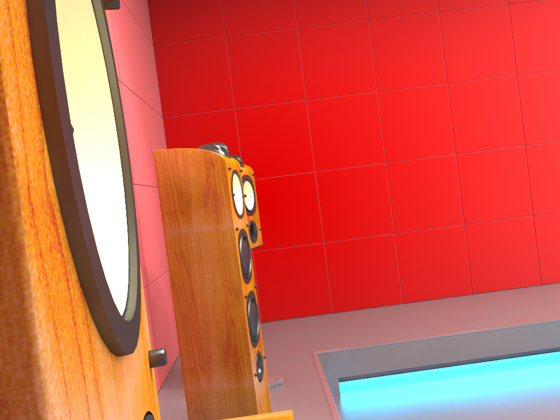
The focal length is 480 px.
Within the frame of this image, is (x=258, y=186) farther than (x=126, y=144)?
Yes

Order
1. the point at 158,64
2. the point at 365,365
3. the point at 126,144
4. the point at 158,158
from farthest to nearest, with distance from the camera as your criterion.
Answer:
the point at 158,64 > the point at 365,365 > the point at 158,158 > the point at 126,144

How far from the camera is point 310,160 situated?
3.38m

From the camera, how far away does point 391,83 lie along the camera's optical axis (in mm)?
3387

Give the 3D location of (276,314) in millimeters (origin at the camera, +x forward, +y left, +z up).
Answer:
(3386, 25, -727)

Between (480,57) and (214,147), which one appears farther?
(480,57)

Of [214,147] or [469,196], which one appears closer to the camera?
[214,147]

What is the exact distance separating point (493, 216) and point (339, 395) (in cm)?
173

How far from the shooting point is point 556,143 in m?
3.44

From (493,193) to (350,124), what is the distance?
113 cm

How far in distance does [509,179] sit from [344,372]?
187 cm

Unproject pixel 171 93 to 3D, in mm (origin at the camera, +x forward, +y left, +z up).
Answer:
(3333, 742, 802)

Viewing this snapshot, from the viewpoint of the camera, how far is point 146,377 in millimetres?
232

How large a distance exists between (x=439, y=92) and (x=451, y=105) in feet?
0.40

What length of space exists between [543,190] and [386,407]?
2032 millimetres

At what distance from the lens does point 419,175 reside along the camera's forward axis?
3406 millimetres

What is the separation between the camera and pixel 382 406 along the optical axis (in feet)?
7.96

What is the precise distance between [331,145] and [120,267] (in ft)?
10.6

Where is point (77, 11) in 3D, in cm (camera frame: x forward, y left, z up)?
(20, 8, 8)

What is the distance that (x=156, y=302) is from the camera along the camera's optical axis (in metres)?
2.50

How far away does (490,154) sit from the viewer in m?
3.42

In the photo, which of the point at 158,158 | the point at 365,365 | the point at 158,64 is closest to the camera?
the point at 158,158

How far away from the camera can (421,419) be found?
224 centimetres
